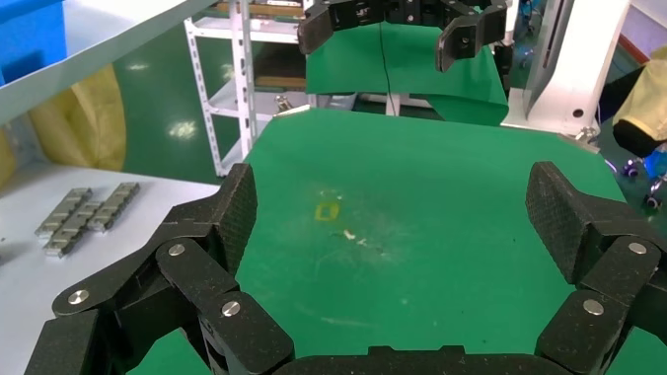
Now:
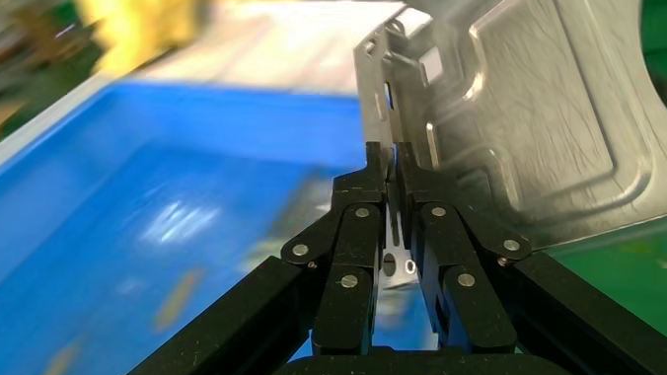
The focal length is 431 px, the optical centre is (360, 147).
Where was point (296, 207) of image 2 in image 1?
out of view
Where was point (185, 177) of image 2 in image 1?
out of view
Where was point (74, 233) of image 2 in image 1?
out of view
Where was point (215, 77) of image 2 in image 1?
out of view
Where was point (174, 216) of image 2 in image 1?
out of view
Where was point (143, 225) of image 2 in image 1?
out of view
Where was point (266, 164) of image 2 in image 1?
out of view
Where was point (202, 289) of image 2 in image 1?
out of view
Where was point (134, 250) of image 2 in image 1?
out of view
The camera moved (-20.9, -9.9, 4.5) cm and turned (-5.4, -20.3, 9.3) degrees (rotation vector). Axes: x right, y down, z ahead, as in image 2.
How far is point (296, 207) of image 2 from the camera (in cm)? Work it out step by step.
Match in image 1: out of view, so can't triangulate
Estimated depth ≈ 32.3 cm
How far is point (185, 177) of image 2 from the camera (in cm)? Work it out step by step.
Match in image 1: out of view, so can't triangulate
Estimated depth ≈ 36.7 cm
